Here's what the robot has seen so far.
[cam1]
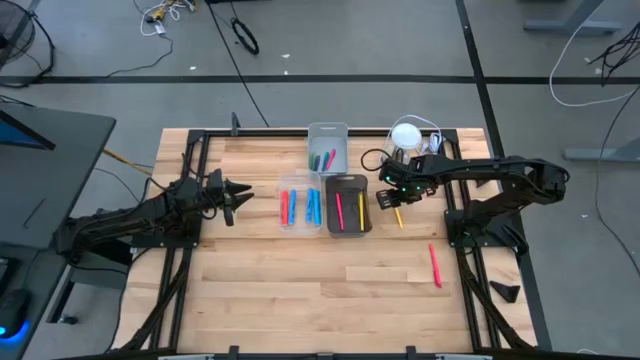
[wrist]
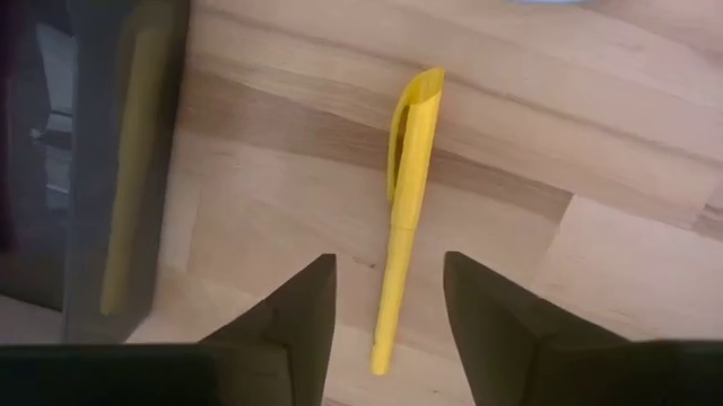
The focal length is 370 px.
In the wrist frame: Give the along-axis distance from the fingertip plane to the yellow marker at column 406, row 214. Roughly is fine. Estimated 45 mm.
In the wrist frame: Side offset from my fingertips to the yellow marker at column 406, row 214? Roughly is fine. It's 10 mm right.
